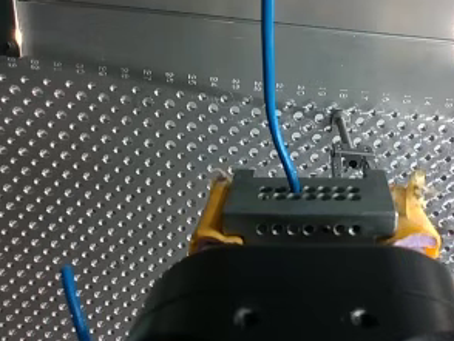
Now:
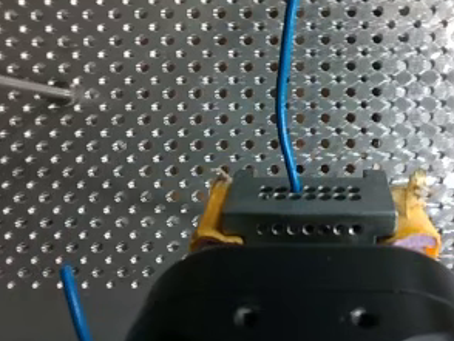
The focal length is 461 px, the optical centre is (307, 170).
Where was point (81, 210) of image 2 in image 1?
out of view
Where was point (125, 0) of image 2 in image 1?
out of view
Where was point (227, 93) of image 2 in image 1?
out of view
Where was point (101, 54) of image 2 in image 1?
out of view
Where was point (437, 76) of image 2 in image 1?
out of view
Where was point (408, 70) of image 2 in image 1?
out of view
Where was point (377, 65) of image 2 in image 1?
out of view
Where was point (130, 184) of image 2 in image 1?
out of view
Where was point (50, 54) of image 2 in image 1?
out of view
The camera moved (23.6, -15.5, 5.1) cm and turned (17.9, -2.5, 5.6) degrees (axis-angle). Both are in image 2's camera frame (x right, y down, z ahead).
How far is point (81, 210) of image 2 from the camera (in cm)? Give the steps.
In image 1: out of view, so can't triangulate
Estimated depth ~ 36.9 cm
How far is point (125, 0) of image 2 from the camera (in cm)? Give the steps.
In image 1: out of view, so can't triangulate
Estimated depth ~ 35.5 cm
